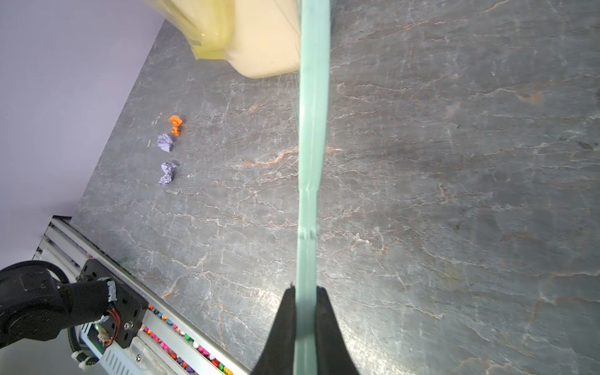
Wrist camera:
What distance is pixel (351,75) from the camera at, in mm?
That's 329 mm.
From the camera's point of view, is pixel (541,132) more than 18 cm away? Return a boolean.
True
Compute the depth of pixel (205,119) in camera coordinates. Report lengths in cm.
Approximately 42.4 cm.
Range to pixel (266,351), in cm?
Maybe 6.2 cm.
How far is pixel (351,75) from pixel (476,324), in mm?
I get 327 mm.
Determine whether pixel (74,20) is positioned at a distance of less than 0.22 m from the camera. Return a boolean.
False
